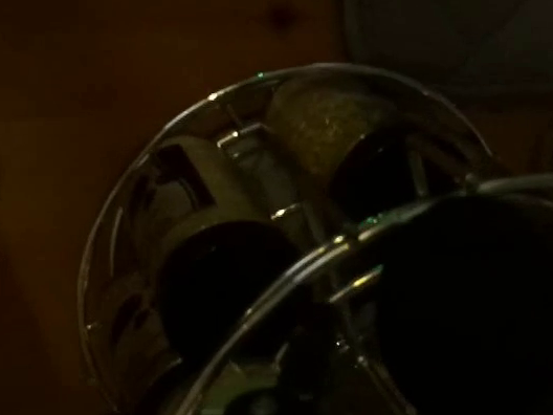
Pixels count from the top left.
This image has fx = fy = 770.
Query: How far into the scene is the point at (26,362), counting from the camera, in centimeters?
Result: Maybe 33.2 centimeters.
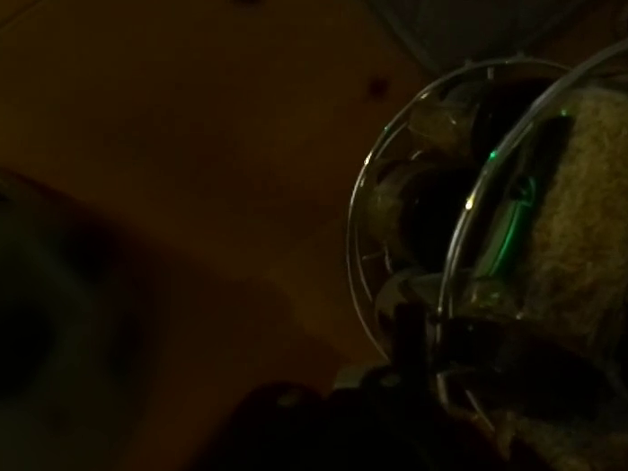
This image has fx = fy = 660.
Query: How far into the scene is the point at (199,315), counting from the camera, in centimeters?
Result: Maybe 34.7 centimeters.
